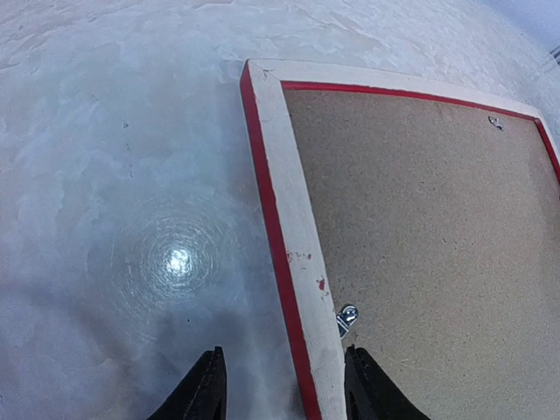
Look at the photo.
Give me the side offset to the brown backing board at <436, 205>, measured from the fingertips. A rough figure will do.
Answer:
Right 4 inches.
2 inches forward along the gripper axis — would that still leave it short of the brown backing board at <436, 205>?
Answer:
Yes.
